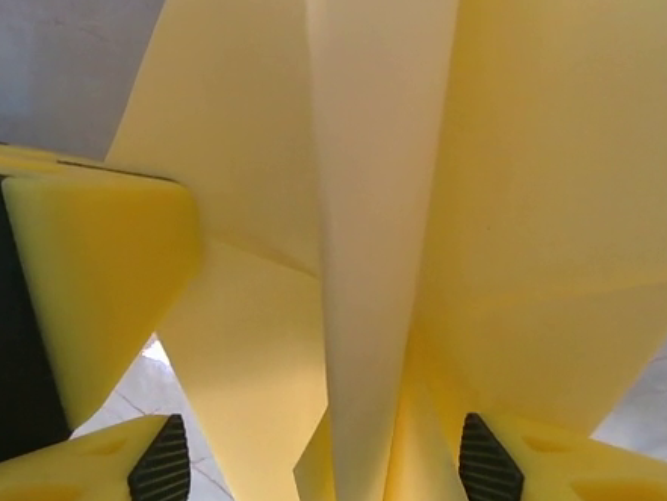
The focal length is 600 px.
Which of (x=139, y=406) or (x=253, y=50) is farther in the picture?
(x=139, y=406)

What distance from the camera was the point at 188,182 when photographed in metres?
0.111

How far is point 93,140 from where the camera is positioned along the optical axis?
0.398ft

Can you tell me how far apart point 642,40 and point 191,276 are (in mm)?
89

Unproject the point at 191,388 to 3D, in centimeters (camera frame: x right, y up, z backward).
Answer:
(-2.9, -2.8, -12.2)

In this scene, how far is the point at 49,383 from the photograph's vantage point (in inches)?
2.95

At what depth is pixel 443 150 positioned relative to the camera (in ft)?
0.346

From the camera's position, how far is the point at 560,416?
11.0cm

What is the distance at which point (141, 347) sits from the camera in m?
0.090

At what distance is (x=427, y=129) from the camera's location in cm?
10.0

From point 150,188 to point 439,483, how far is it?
0.068 metres

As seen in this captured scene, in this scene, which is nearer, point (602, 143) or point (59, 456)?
point (59, 456)

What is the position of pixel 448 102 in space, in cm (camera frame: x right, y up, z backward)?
(2.0, 2.6, -10.3)

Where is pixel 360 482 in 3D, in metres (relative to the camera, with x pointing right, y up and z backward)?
(0.005, -0.040, -0.105)

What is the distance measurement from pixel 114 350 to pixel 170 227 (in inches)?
0.94

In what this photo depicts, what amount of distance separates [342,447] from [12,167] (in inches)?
2.64

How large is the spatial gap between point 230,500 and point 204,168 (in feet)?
0.247

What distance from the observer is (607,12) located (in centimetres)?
9.6

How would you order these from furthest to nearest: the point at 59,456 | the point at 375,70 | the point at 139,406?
the point at 139,406 → the point at 375,70 → the point at 59,456

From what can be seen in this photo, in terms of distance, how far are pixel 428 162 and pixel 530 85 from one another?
21mm

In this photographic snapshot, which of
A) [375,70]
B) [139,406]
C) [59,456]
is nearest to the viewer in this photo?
[59,456]

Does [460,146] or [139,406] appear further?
[139,406]

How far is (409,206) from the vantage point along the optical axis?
10.0 centimetres
